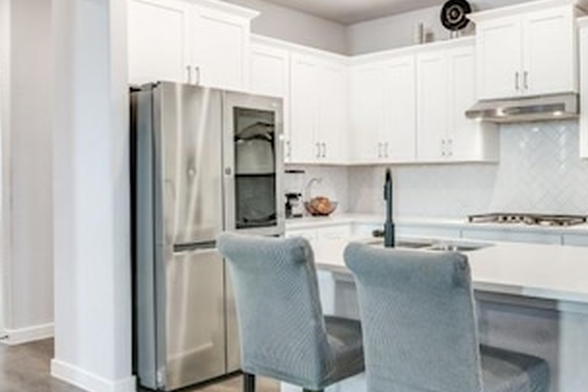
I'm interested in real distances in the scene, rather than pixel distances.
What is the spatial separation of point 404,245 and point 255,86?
226 centimetres

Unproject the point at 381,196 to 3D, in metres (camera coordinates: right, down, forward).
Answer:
(0.83, 0.01, 5.66)

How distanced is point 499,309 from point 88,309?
268cm

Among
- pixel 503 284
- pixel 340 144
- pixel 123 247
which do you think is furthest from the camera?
pixel 340 144

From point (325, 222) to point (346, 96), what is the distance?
1.24 m

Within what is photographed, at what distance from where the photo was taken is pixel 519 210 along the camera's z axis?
15.4 feet

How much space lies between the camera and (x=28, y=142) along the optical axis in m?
5.34

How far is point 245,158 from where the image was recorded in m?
4.19

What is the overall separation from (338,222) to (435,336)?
3442 millimetres

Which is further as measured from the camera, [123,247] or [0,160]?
[0,160]

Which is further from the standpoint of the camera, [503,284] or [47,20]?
[47,20]

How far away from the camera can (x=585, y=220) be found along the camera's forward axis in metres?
4.16

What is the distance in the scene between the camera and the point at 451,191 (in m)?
5.22

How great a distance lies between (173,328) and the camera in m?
3.79

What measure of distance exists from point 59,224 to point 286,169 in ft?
6.44

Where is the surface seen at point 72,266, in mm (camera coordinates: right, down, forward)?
(-1353, 442, 4170)

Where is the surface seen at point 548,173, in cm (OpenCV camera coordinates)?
(197, -17, 451)

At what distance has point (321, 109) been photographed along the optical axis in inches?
212

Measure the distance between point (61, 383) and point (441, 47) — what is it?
11.9ft

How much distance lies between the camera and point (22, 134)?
5320 mm

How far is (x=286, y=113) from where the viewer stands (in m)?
5.11

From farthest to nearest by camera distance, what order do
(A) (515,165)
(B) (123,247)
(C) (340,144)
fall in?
(C) (340,144) → (A) (515,165) → (B) (123,247)

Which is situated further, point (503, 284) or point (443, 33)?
point (443, 33)
